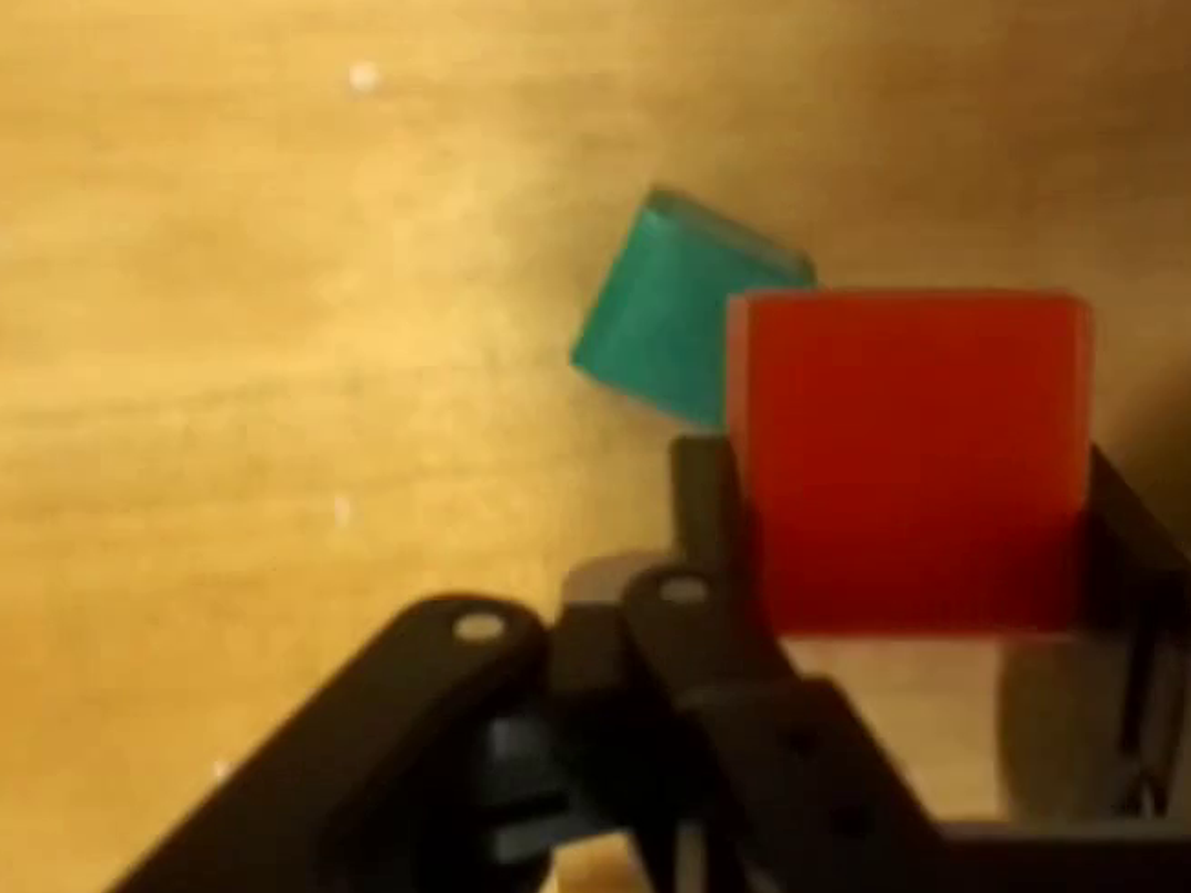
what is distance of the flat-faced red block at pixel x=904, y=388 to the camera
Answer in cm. 15.0 centimetres
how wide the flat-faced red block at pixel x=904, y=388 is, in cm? 3.9 centimetres
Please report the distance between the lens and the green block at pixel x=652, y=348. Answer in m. 0.234 metres
